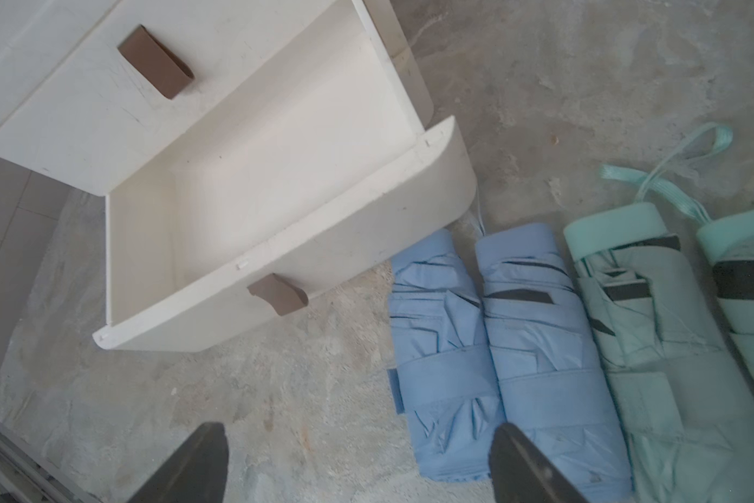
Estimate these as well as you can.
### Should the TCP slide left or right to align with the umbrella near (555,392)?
right

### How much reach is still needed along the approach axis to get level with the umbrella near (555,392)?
91 millimeters

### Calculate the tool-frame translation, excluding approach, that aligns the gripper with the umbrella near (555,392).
118 millimeters to the right / 90 millimeters down

